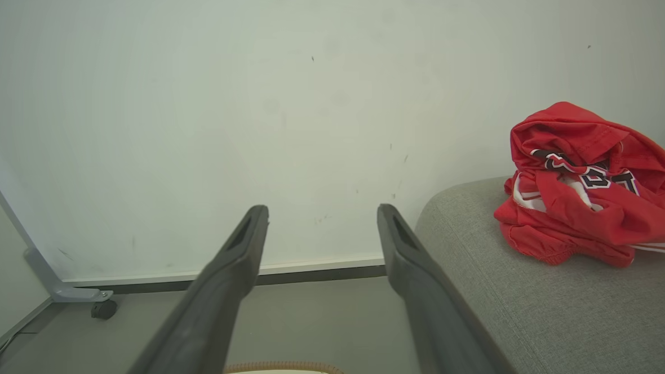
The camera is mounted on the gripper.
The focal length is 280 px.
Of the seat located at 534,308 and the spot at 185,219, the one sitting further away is the spot at 185,219.
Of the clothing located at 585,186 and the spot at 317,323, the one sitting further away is the spot at 317,323.
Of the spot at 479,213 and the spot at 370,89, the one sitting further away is the spot at 370,89.
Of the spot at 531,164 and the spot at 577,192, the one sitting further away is the spot at 531,164.
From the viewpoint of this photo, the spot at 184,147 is 64.7 centimetres away.
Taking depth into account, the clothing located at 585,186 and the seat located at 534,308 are 13.8 centimetres apart.
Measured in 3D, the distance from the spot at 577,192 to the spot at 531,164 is 6.8 centimetres.
